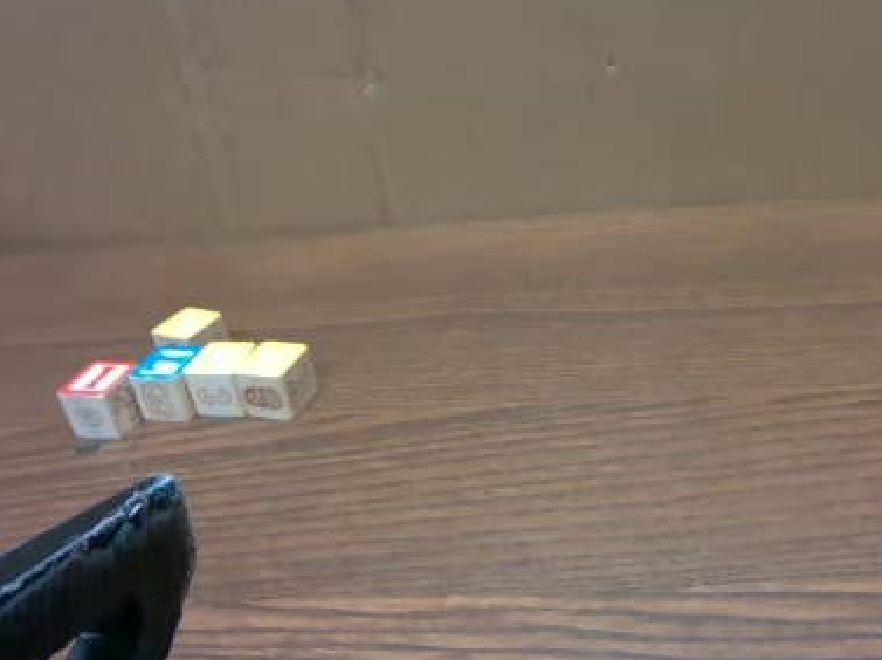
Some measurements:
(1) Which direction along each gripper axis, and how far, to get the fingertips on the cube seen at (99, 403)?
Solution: It's 0.246 m left, 0.177 m down and 0.259 m forward.
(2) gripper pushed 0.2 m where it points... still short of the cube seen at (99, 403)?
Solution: yes
